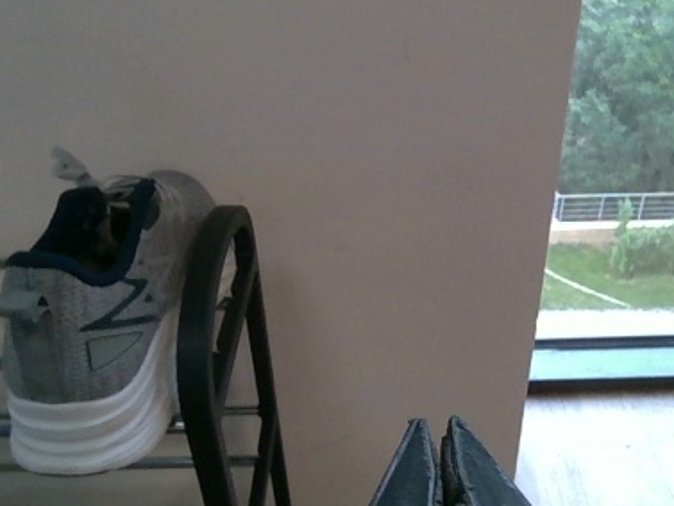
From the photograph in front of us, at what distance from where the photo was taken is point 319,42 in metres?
0.476

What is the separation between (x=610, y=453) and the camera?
3.879ft

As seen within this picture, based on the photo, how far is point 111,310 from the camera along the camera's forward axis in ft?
1.016

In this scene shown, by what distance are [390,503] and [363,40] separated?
432 mm

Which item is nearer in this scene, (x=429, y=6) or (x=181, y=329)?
(x=181, y=329)

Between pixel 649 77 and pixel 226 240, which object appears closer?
pixel 226 240

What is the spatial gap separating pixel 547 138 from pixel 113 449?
1.180 ft

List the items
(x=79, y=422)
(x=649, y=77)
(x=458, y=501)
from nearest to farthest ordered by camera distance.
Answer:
(x=458, y=501) → (x=79, y=422) → (x=649, y=77)

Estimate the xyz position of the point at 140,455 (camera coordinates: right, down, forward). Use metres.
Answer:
(-0.087, 0.090, 0.317)

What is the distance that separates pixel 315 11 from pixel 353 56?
0.038m

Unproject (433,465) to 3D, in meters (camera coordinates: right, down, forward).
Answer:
(0.012, 0.026, 0.085)

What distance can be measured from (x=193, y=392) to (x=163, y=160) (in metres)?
0.225

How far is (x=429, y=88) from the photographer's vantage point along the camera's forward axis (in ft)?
1.616

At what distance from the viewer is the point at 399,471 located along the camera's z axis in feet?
0.274

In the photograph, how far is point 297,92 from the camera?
49.4 centimetres

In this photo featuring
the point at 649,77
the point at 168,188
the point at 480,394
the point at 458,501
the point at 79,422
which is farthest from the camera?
the point at 649,77

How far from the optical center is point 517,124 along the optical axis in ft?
1.658

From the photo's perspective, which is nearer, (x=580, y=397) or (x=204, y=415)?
(x=204, y=415)

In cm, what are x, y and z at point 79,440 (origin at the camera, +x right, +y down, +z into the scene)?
(-10.9, 8.0, 30.4)

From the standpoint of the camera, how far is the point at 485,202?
53.6 cm

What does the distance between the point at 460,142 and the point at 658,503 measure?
33.71 inches

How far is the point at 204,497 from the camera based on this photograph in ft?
1.233

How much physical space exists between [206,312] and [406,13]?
0.782 feet
